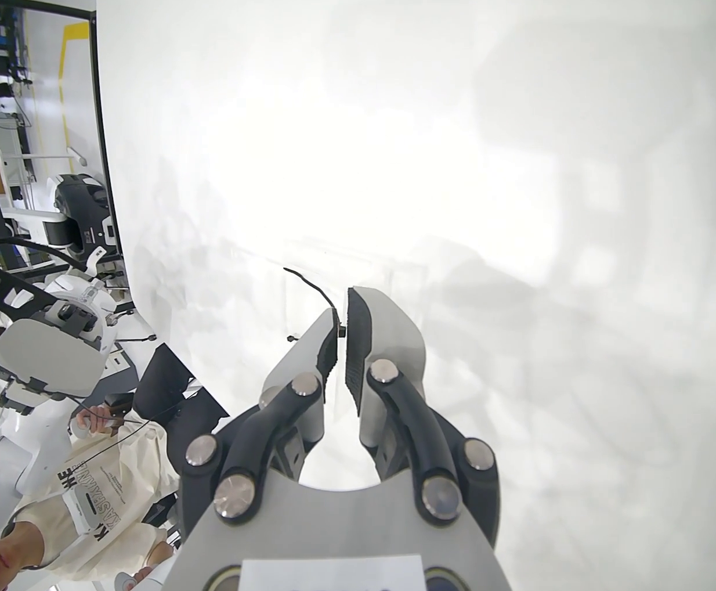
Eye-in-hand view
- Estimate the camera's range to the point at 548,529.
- 0.156 m
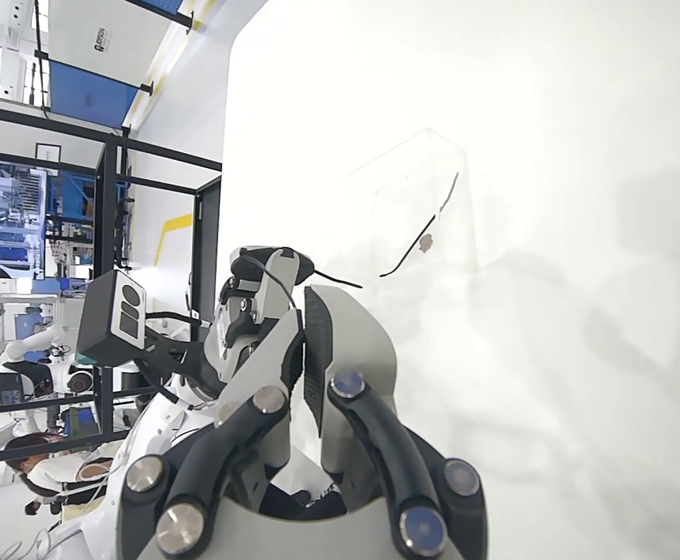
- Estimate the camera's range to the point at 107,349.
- 0.211 m
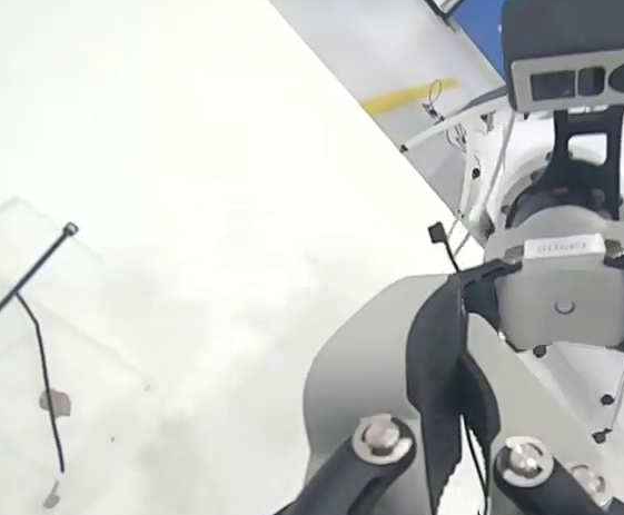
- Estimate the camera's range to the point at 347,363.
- 0.095 m
